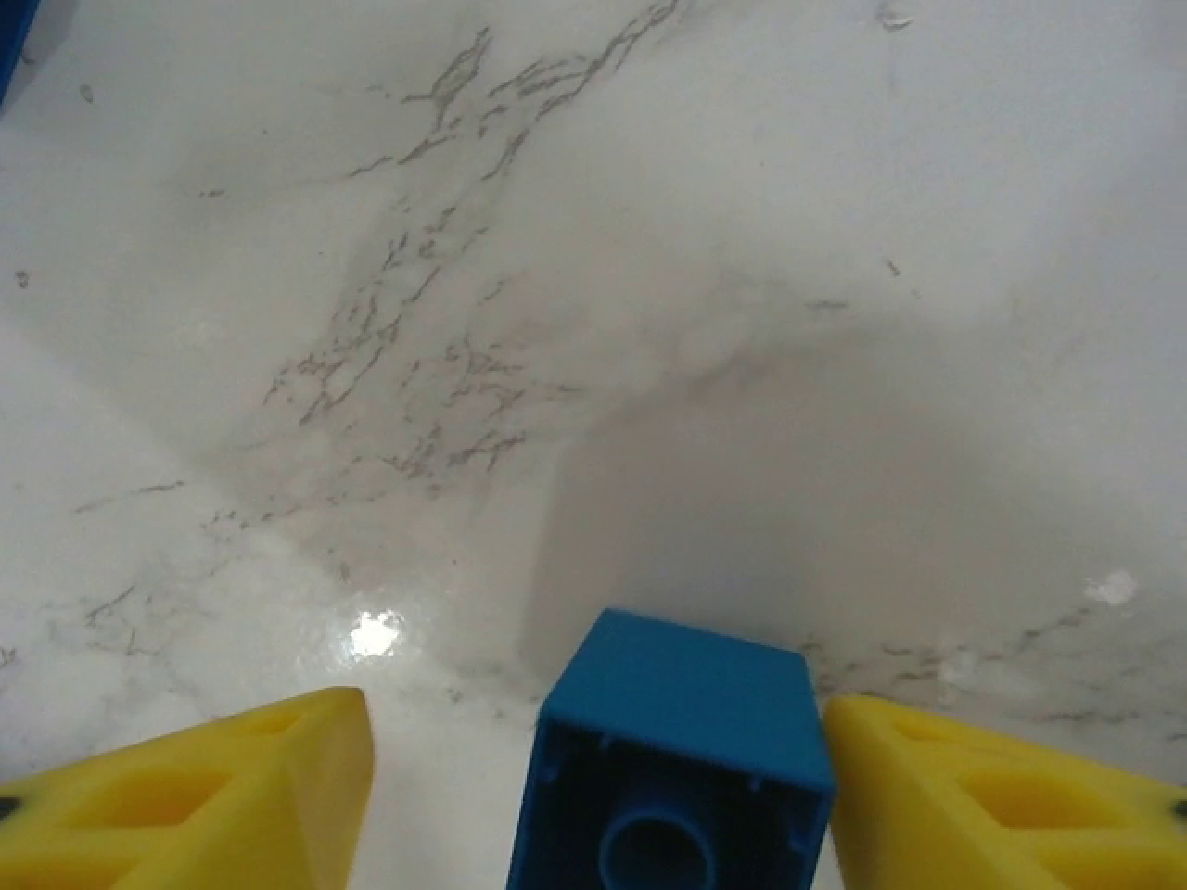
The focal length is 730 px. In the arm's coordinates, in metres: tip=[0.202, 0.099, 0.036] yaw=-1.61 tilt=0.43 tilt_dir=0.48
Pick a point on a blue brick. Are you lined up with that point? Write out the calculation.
Blue brick: pixel (679, 770)
Where the gripper would land: (597, 732)
Error right in the picture ≈ 0.011 m
Error up in the picture ≈ 0.000 m
Picture right, in the arm's axes = (cos(yaw), sin(yaw)) = (cos(-1.61), sin(-1.61)) = (-0.039, -0.999)
Picture up, in the arm's axes = (-sin(yaw), cos(yaw)) = (0.999, -0.039)
Move = error right × picture right + error up × picture up = 0.011 × (-0.039, -0.999) + 0.000 × (0.999, -0.039) = (0.000, -0.011) m
Target = tip + move = (0.202, 0.099) + (0.000, -0.011) = (0.202, 0.088) m
Length of the move = √(0.000² + (-0.011)²) = 0.011 m
Lined up (within 0.02 m)? 0.011 < 0.02, so yes
